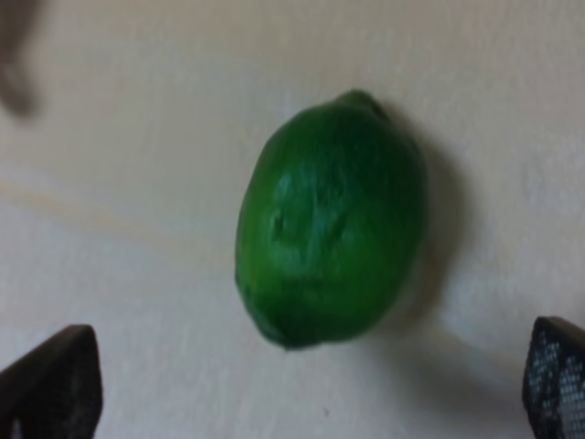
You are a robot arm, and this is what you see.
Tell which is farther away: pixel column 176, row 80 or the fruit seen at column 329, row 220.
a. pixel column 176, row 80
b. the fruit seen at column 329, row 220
a. pixel column 176, row 80
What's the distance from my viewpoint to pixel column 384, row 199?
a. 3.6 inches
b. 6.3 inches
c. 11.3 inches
b. 6.3 inches
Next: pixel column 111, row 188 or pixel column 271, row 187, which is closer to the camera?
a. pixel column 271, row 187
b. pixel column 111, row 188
a. pixel column 271, row 187
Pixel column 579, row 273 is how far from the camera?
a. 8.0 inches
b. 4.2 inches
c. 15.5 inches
a. 8.0 inches
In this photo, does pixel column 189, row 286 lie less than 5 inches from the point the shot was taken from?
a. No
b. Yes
a. No
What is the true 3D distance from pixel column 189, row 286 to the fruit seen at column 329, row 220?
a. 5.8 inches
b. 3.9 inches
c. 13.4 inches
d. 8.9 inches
b. 3.9 inches
